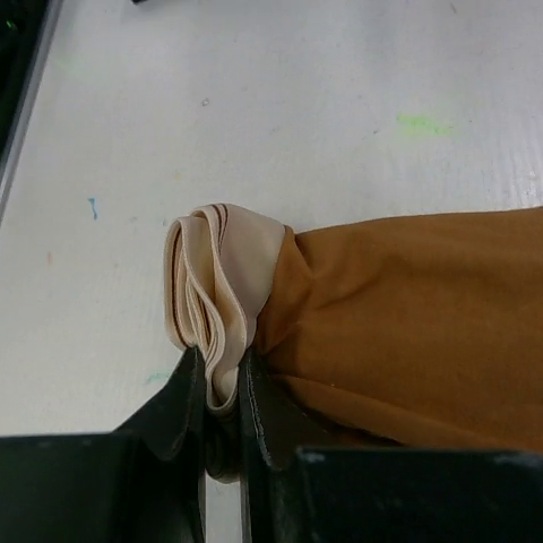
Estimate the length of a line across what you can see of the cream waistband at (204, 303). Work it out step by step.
Actual span ≈ 3.2 cm
Opposite edges: (165, 292), (256, 318)
Apparent span = √((256 − 165)² + (318 − 292)²) = 95 px
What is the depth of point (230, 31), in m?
0.23
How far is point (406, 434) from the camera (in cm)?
12.1
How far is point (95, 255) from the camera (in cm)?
22.3
